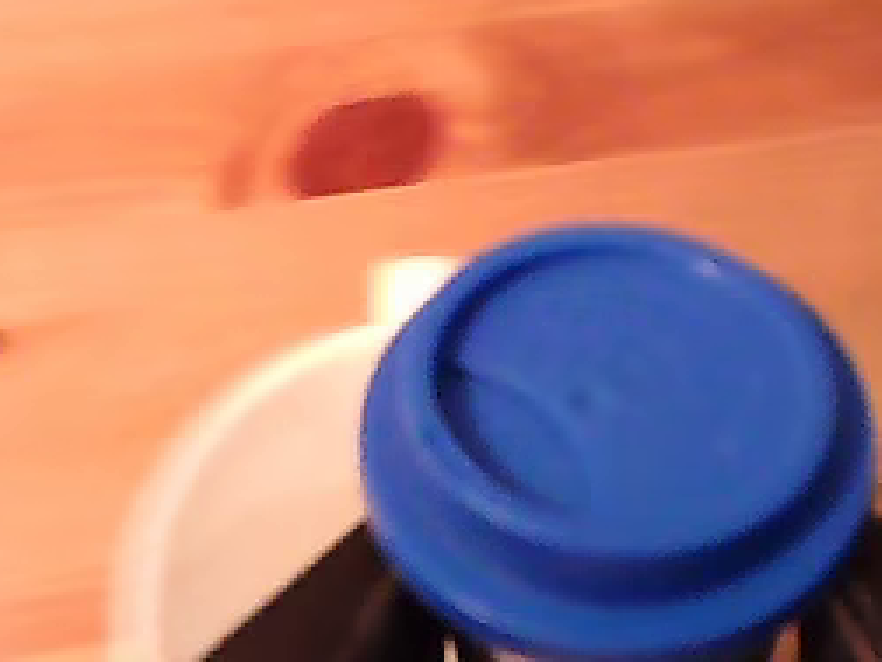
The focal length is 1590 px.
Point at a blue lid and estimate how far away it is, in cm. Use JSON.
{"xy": [617, 436], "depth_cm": 10.4}
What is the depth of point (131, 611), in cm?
20.4
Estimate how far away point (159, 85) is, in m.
0.36
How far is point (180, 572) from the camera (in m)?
0.22
